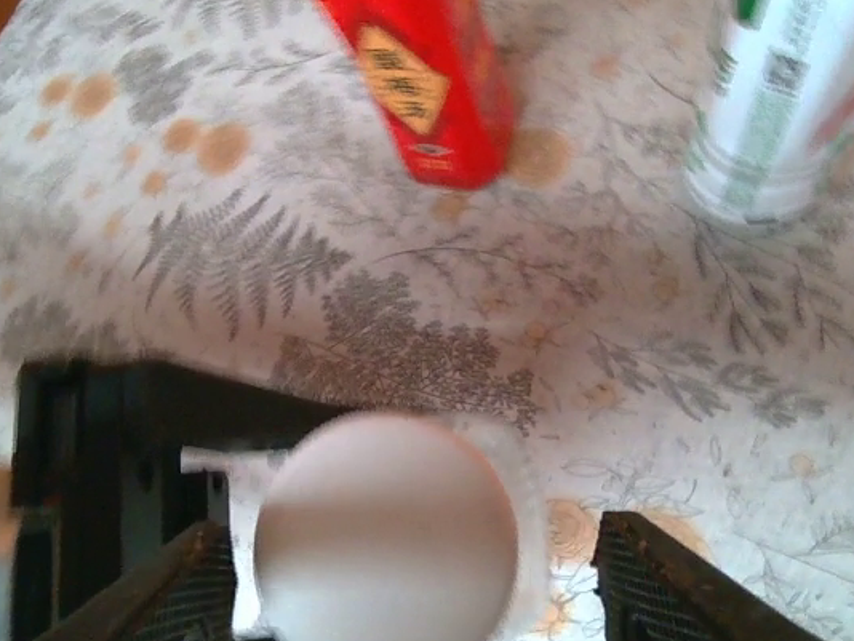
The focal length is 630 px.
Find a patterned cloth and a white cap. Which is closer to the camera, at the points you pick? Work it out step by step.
Patterned cloth: pixel (370, 285), depth ≈ 36.3 cm
White cap: pixel (386, 549), depth ≈ 8.5 cm
Comparison: 8.5 < 36.3
Closer to the camera: white cap
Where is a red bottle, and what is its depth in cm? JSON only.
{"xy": [418, 61], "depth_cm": 26.1}
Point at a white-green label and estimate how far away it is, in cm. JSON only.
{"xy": [794, 77], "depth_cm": 20.9}
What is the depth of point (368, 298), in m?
0.361
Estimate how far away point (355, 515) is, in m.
0.087
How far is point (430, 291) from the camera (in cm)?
35.0
